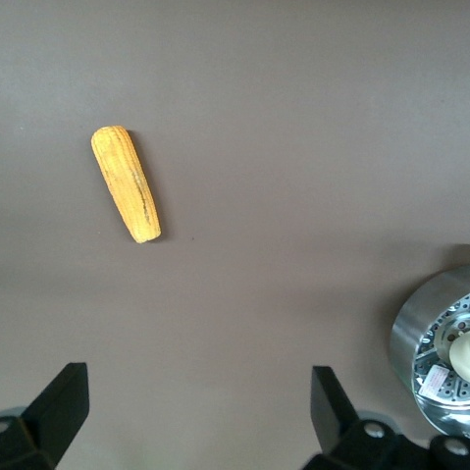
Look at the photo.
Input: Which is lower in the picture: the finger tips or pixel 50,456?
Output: Pixel 50,456
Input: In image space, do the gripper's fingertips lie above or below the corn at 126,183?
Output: Below
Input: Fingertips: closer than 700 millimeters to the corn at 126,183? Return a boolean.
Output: True
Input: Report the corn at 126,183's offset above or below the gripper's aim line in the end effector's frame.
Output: 88 millimeters up
